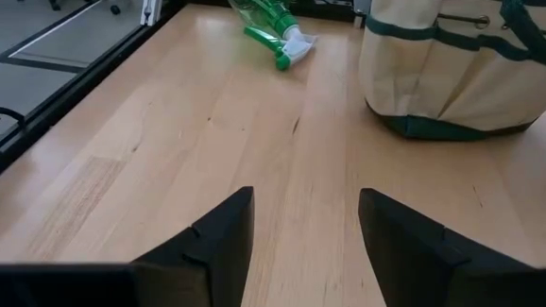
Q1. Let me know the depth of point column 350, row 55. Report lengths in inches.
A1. About 16.6 inches.

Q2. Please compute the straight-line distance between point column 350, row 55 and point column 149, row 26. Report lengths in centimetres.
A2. About 29.7 centimetres.

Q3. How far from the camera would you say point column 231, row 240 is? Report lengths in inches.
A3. About 2.9 inches.

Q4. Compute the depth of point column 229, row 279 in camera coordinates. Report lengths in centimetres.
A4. About 7.5 centimetres.

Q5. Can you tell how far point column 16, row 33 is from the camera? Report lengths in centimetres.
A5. About 218.5 centimetres.

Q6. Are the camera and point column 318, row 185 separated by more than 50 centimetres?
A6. Nope.

